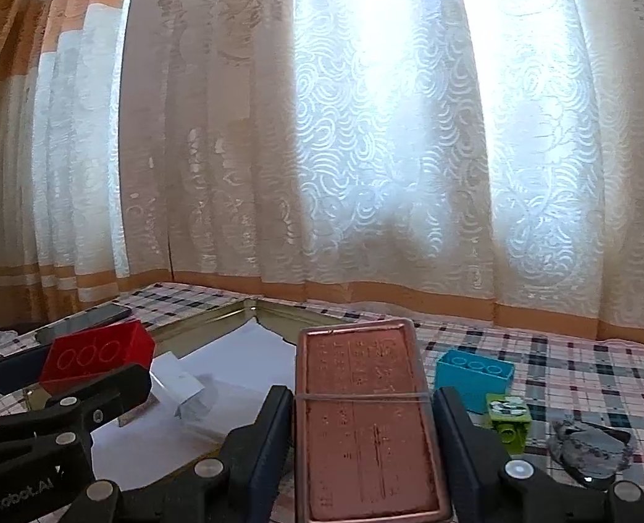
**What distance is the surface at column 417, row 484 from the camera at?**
3.3 inches

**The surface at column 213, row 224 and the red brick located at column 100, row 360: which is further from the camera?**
The surface at column 213, row 224

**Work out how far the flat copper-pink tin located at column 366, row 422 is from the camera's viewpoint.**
4.0 inches

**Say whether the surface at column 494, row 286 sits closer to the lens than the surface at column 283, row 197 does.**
Yes

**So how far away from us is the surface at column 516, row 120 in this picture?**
15.4 inches

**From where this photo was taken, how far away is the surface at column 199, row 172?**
25.2 inches

